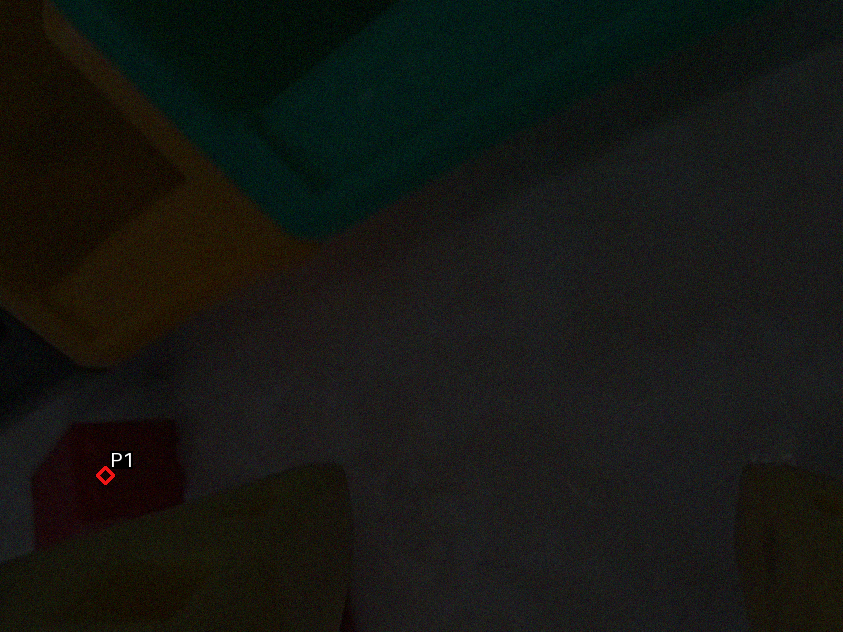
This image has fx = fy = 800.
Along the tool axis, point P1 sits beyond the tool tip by 11 centimeters.
